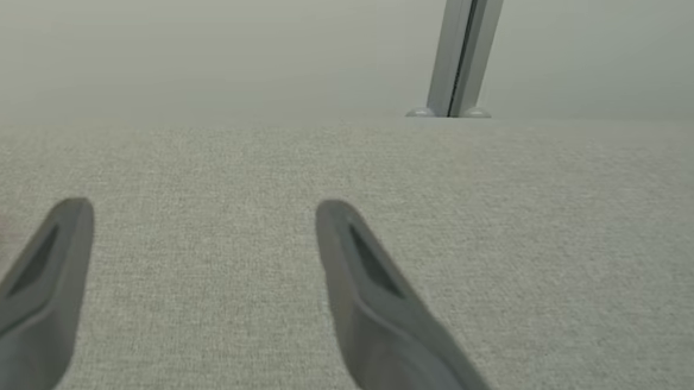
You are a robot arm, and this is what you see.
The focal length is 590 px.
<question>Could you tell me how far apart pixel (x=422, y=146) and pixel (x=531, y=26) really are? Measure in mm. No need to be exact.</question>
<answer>406 mm</answer>
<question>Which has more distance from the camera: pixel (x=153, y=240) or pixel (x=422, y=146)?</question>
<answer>pixel (x=422, y=146)</answer>
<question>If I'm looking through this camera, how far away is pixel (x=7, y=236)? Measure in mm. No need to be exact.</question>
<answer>282 mm</answer>
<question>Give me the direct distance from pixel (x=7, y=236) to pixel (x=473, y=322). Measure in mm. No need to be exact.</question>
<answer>234 mm</answer>
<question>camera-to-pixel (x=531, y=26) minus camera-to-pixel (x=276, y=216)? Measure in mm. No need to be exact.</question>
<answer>424 mm</answer>
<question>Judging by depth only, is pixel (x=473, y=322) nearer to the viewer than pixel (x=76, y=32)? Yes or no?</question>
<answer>yes</answer>
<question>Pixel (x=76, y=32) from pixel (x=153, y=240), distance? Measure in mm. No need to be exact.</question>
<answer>488 mm</answer>
